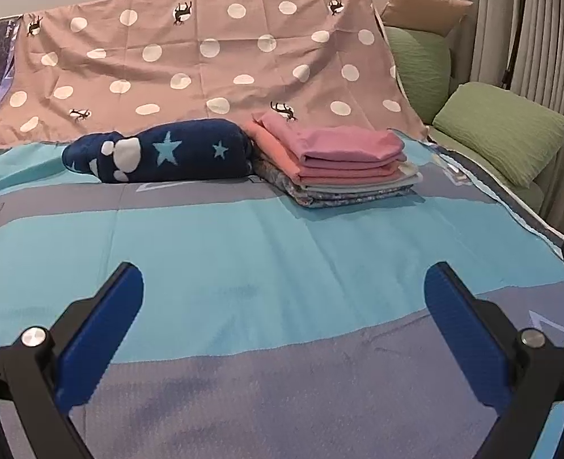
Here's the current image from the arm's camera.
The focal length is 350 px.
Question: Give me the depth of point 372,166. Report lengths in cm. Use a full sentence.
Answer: The distance between the lens and point 372,166 is 50.7cm.

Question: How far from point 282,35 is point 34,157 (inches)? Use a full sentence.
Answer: A string stretched from point 34,157 to point 282,35 would measure 35.9in.

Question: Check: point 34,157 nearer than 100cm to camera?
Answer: yes

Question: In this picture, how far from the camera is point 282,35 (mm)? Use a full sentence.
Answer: The estimated depth of point 282,35 from the camera is 1100mm.

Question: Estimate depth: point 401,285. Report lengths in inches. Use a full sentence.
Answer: The distance between the lens and point 401,285 is 14.4in.

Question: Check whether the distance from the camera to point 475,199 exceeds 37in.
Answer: no

